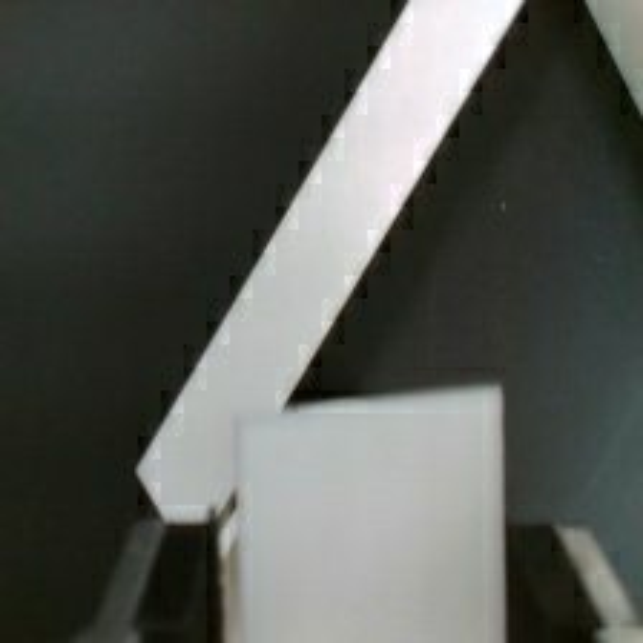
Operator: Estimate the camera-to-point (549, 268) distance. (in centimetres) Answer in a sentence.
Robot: The range from the camera to point (549, 268) is 15.0 centimeters.
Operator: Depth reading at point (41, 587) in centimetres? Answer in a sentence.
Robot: From the lens, point (41, 587) is about 15.1 centimeters away.
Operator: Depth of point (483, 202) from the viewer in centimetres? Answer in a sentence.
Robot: Point (483, 202) sits 14.9 centimeters from the camera.
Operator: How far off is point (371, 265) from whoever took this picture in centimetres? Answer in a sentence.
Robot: The camera is separated from point (371, 265) by 14.9 centimeters.
